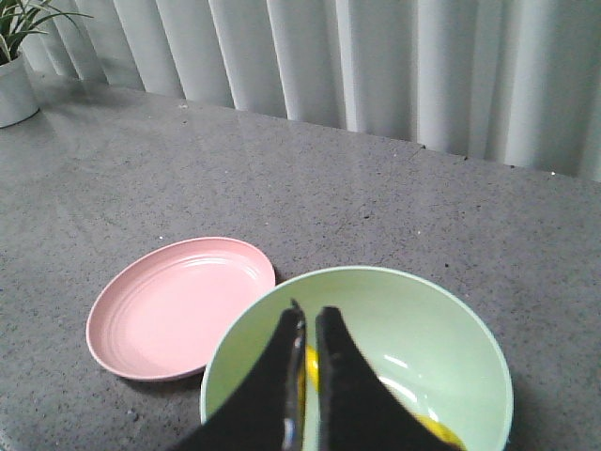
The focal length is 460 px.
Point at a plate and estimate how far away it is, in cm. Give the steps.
Location: (178, 305)
Edge pixels: (115, 373), (230, 239)
Size in the image = √((230 − 115)² + (373 − 239)²) = 177 px
Actual size ≈ 18.8 cm
Distance = focal length × actual size ÷ size in the image = 460 × 18.8 ÷ 177 = 48.9 cm
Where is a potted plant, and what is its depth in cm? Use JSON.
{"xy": [15, 75], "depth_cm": 107.1}
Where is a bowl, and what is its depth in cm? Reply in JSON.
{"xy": [413, 319], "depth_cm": 36.2}
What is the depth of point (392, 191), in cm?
62.8
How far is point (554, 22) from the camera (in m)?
0.522
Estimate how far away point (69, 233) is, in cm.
67.0
